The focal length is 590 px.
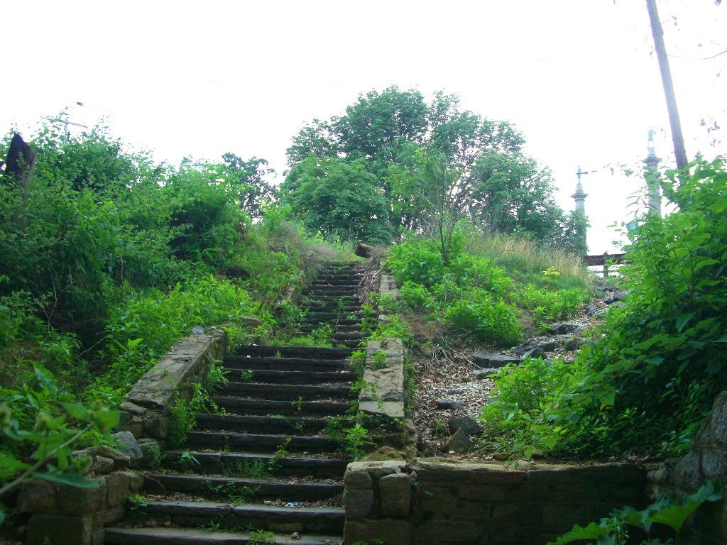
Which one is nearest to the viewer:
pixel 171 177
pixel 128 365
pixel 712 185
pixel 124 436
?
pixel 712 185

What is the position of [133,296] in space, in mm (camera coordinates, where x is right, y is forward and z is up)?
(-3505, 8938, -373)

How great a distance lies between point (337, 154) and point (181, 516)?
26.3 meters

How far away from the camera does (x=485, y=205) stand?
2652 cm

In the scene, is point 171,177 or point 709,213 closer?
point 709,213

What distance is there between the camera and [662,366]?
4.26 m

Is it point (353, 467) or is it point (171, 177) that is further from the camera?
point (171, 177)

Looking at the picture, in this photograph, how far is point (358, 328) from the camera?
10.9 metres

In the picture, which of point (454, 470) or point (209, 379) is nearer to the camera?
point (454, 470)

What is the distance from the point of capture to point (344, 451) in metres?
6.14

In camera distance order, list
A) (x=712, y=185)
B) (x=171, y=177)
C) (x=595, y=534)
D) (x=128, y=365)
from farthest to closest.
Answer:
1. (x=171, y=177)
2. (x=128, y=365)
3. (x=712, y=185)
4. (x=595, y=534)

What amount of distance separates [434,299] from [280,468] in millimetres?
5742

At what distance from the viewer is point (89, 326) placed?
26.4 feet

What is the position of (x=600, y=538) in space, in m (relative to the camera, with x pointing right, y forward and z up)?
(1.43, 3.56, -1.61)

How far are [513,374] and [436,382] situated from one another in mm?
2089

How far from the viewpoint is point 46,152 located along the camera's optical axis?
37.5 ft

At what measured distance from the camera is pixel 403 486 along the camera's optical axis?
4457mm

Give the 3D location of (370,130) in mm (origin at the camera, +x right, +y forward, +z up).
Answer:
(382, 30094, 7255)

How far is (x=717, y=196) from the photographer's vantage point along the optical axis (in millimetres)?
4113

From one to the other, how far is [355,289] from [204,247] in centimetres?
358

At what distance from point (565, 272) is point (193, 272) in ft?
31.0

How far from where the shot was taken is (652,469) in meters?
4.05

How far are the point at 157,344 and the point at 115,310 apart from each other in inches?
38.3
